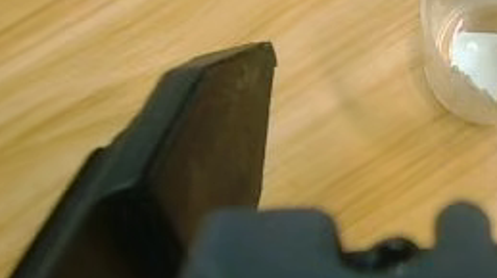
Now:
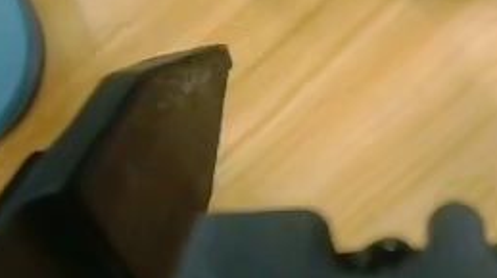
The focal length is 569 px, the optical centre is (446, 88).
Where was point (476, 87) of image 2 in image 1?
out of view
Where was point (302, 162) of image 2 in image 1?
out of view
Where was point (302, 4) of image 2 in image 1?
out of view
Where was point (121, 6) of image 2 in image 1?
out of view
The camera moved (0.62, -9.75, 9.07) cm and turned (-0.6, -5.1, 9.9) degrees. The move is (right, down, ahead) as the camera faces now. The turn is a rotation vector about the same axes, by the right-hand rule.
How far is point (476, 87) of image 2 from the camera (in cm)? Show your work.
Match in image 1: out of view, so can't triangulate
Estimated depth ≈ 18.5 cm
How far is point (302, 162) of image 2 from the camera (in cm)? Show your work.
Match in image 1: out of view, so can't triangulate
Estimated depth ≈ 18.3 cm
